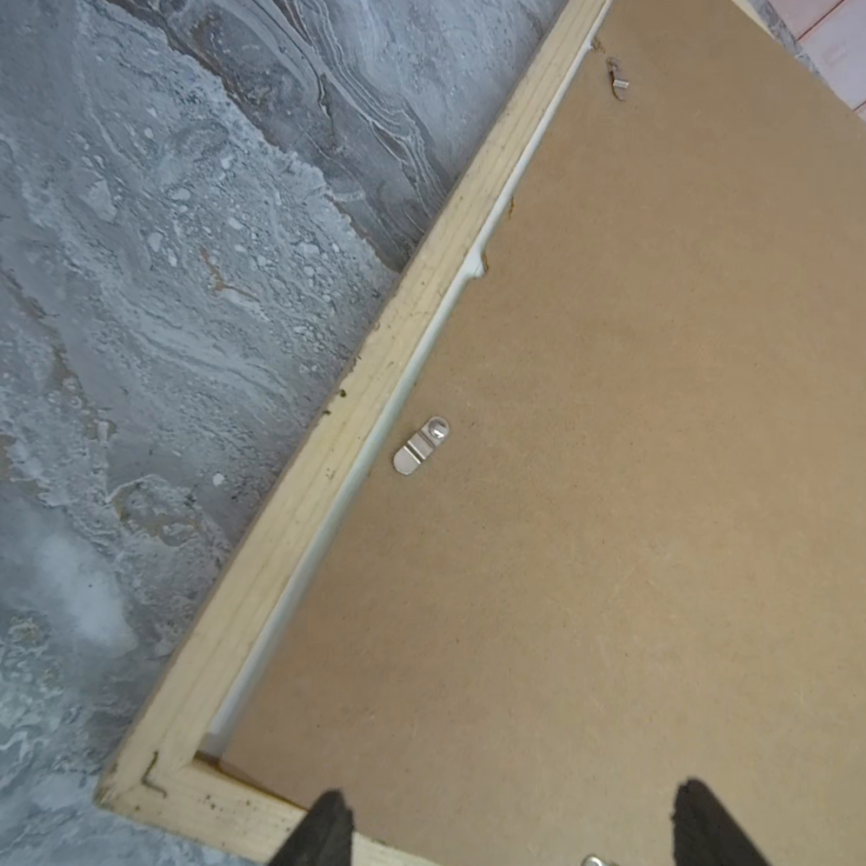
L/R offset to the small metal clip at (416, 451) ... Left 1 in.
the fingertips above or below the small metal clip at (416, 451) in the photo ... Below.
